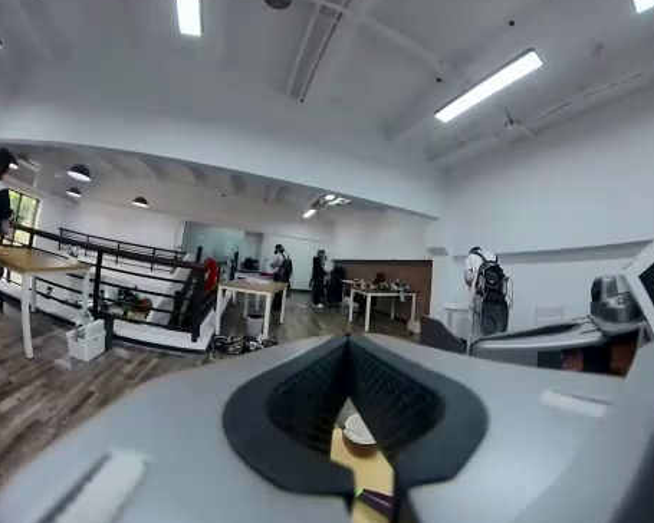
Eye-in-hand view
Between pixel x=252, y=227 and pixel x=258, y=118, the more distant from the lens is pixel x=252, y=227.
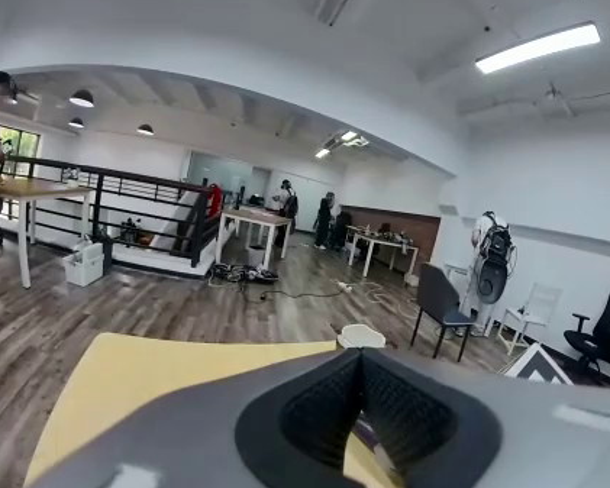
Between pixel x=510, y=233 and pixel x=354, y=248, the more distant from the lens is pixel x=354, y=248.
